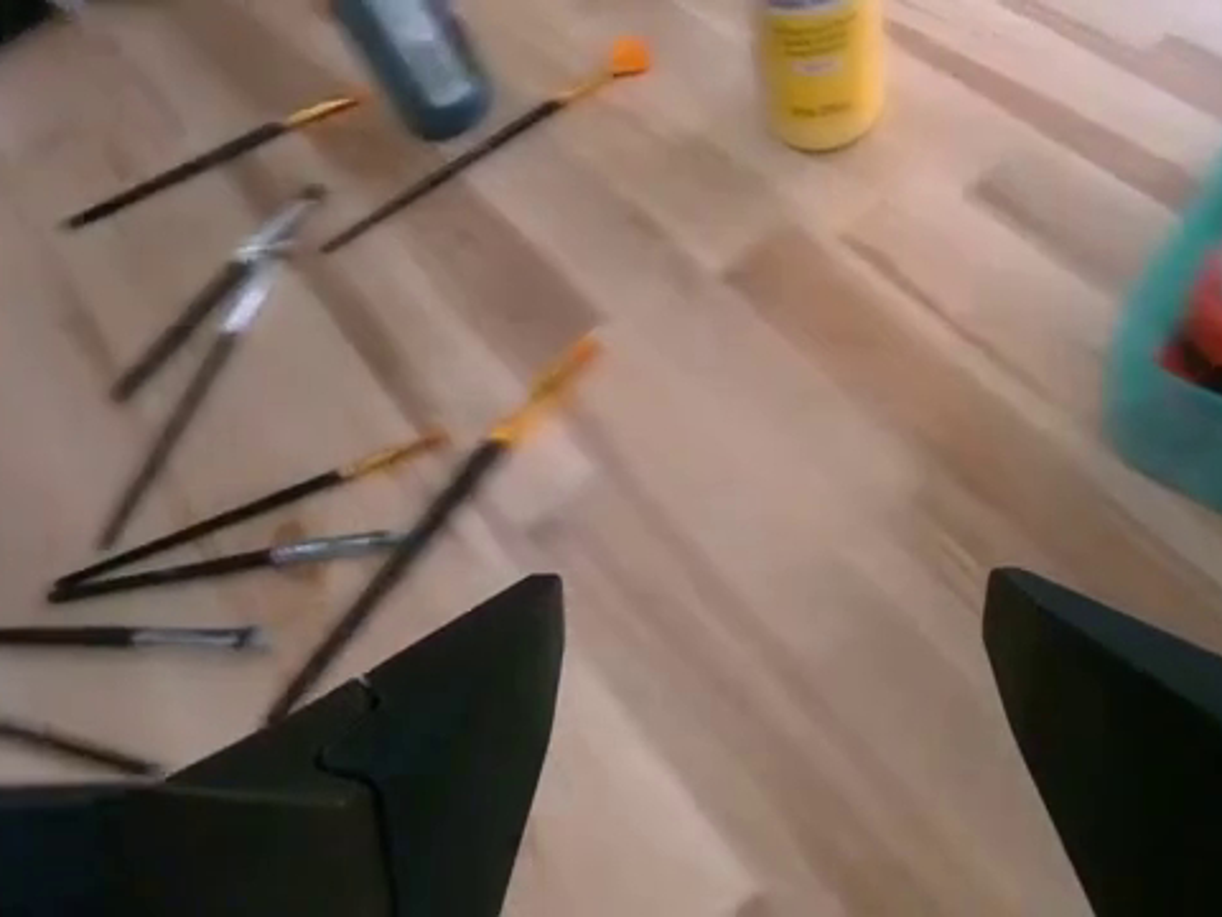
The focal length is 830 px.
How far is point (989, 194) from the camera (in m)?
0.32
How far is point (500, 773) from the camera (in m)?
0.08
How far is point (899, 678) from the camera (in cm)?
25.8
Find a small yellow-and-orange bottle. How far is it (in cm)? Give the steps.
Pixel: (800, 59)
Edges: (762, 75), (882, 75)
Size in the image = 882 - 762 = 120 px
Physical size ~ 4.7 cm
Distance from the camera = focal length * physical size / size in the image = 830 * 4.7 / 120 = 32.5 cm
